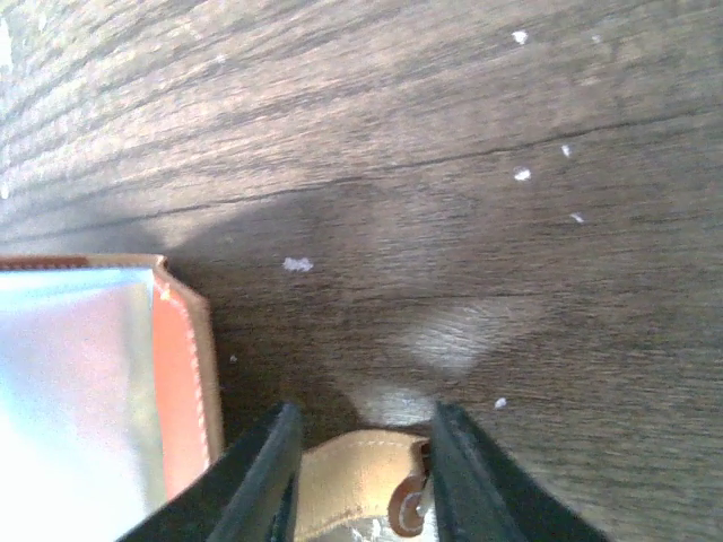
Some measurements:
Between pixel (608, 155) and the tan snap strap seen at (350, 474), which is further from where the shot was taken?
The tan snap strap seen at (350, 474)

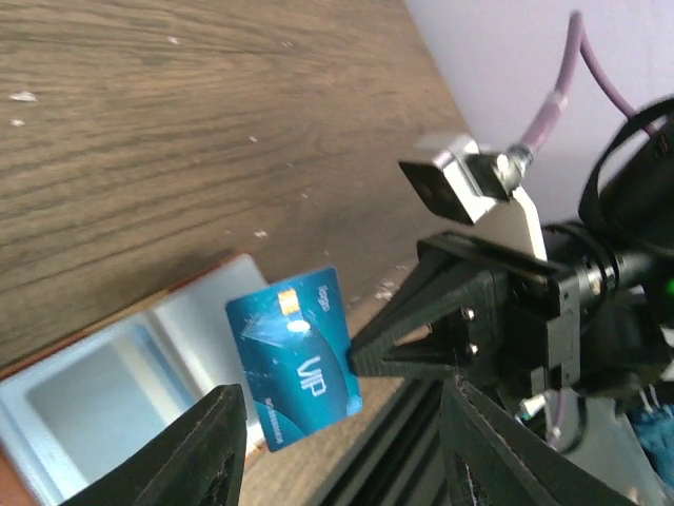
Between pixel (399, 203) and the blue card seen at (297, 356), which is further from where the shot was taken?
Pixel (399, 203)

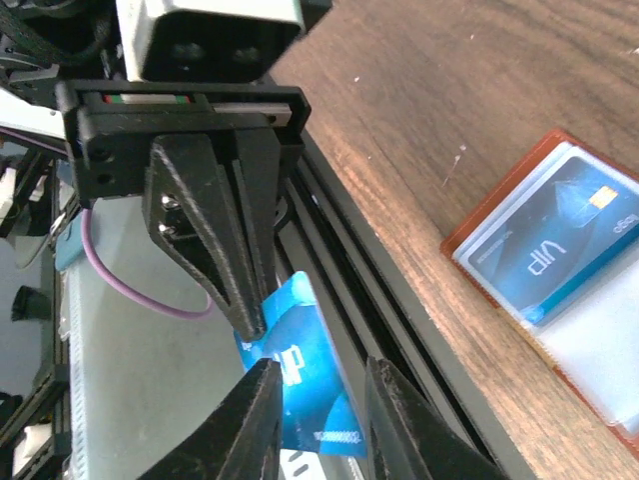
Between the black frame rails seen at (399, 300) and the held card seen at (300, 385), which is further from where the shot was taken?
The black frame rails

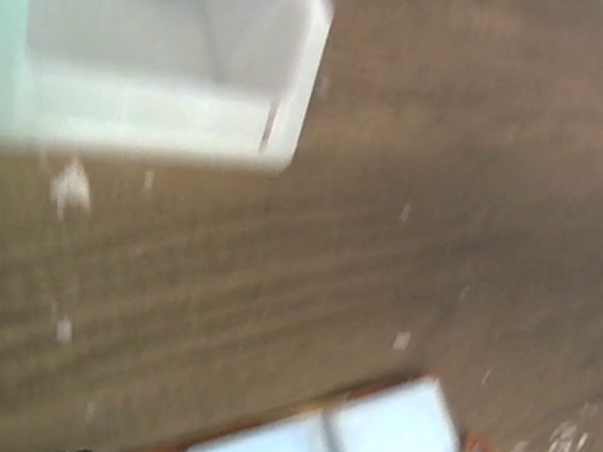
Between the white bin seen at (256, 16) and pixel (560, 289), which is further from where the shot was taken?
Pixel (560, 289)

